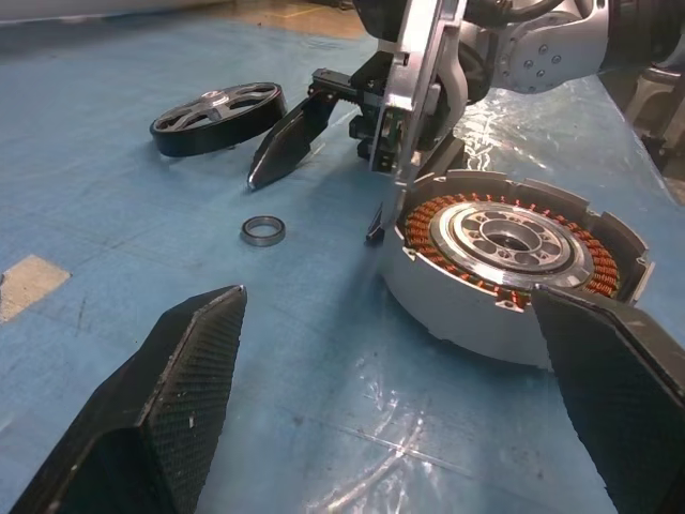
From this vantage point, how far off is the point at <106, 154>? 24.8 centimetres
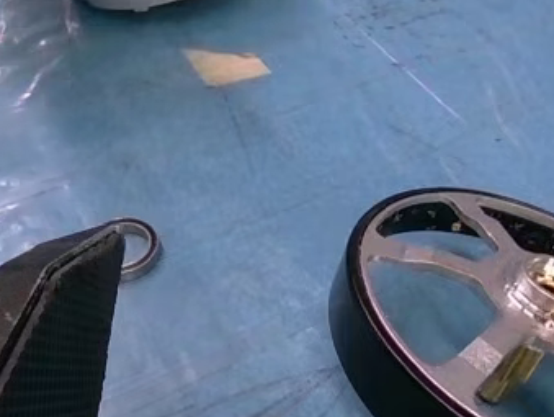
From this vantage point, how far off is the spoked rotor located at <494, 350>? 12.1 centimetres
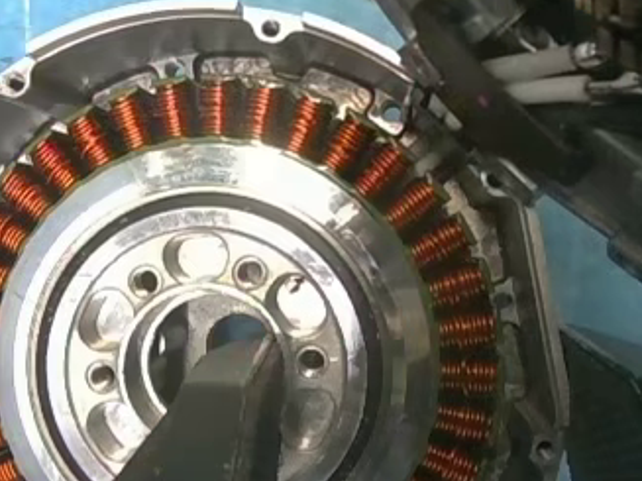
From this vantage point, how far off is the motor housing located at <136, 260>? 11.4 centimetres
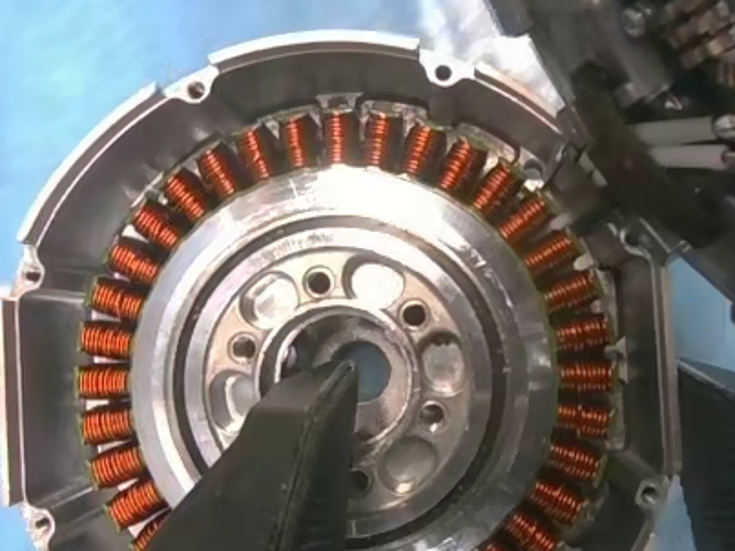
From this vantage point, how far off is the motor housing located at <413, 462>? 10.8 centimetres
